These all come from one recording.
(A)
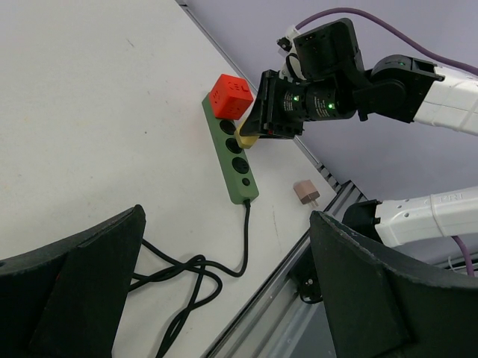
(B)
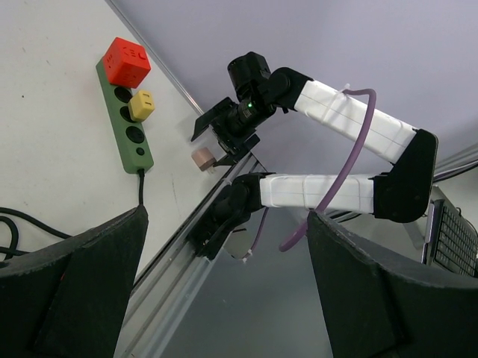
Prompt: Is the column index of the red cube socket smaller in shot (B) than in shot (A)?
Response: Yes

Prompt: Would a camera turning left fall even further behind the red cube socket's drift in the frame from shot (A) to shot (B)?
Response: No

